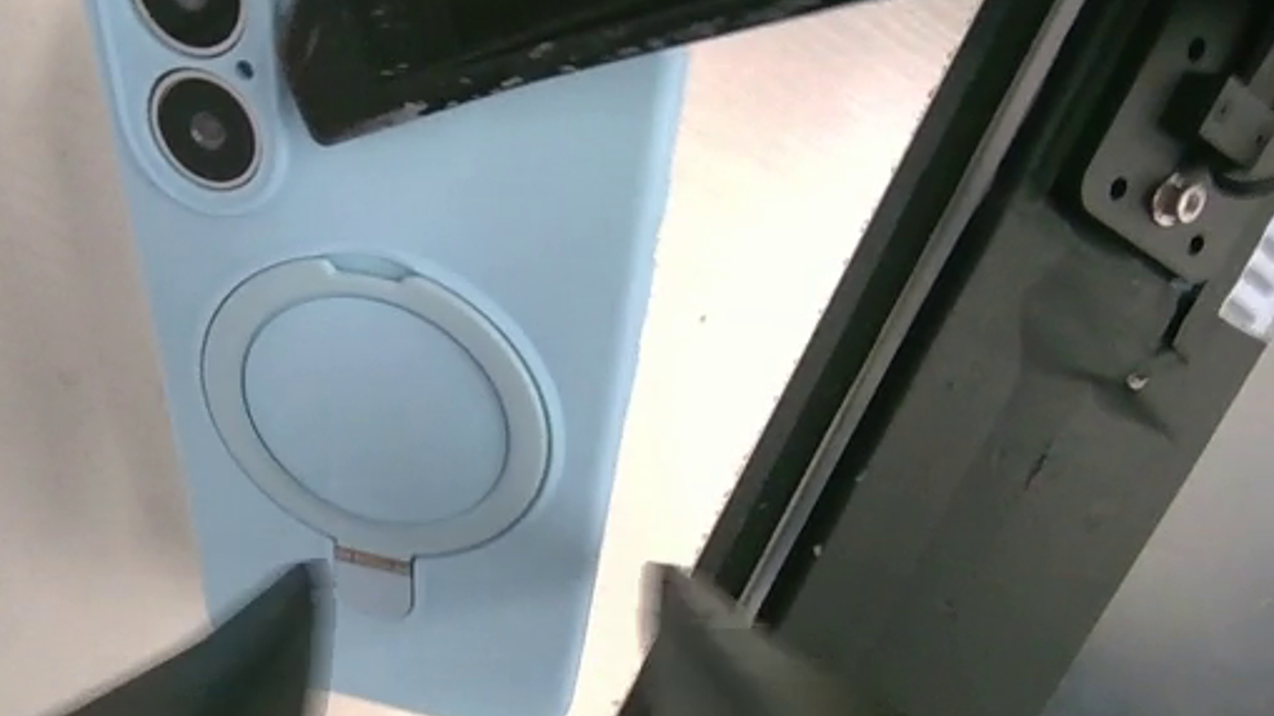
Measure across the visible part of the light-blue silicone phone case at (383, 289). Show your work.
True size ≈ 7.3 cm
Edge pixels: (139, 245), (639, 337)
Size in the image = √((639 - 139)² + (337 - 245)²) = 508 px
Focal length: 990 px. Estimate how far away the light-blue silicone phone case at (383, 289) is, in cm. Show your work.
Depth = focal length · true size / size in the image = 990 · 7.3 / 508 = 14.2 cm
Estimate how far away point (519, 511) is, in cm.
15.1
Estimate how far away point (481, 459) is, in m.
0.15
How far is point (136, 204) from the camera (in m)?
0.14
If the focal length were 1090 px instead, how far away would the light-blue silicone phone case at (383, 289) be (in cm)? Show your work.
Depth = focal length · true size / size in the image = 1090 · 7.3 / 508 = 15.7 cm
